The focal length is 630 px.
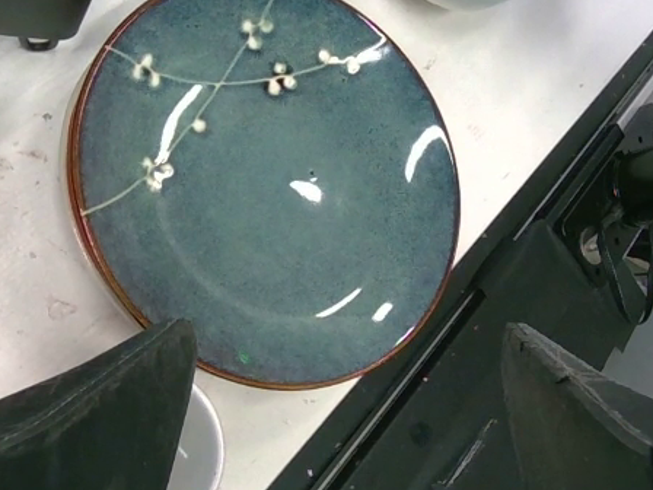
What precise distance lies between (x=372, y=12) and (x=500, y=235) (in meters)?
0.186

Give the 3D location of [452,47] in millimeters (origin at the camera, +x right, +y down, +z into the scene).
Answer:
(94, -147, 468)

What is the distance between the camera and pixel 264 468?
351 millimetres

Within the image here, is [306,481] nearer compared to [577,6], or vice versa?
[306,481]

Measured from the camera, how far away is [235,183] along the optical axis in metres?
0.326

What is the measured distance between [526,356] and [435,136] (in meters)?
0.268

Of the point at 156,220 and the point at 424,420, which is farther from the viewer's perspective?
the point at 424,420

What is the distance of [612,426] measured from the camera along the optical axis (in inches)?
3.18

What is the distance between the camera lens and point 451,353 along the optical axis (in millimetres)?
428

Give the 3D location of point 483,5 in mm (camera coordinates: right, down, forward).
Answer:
(105, -160, 418)

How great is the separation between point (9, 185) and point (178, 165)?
0.080m

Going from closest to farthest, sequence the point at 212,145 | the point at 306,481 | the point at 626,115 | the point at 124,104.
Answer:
the point at 124,104 < the point at 212,145 < the point at 306,481 < the point at 626,115

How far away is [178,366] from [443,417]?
0.311 metres

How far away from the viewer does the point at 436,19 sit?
464 millimetres

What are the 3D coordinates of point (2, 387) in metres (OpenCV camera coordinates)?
(-0.148, 0.065, 0.296)

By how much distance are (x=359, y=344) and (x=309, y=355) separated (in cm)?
2.9

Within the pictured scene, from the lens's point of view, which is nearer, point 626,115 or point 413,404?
point 413,404

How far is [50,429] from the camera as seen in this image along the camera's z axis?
0.086 meters

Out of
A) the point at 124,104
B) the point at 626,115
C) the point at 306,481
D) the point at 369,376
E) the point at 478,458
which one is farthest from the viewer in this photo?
the point at 626,115

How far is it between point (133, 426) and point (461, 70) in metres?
0.414

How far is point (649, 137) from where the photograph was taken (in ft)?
1.880

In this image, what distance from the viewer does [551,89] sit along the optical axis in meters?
0.520

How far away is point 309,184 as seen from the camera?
1.139 feet
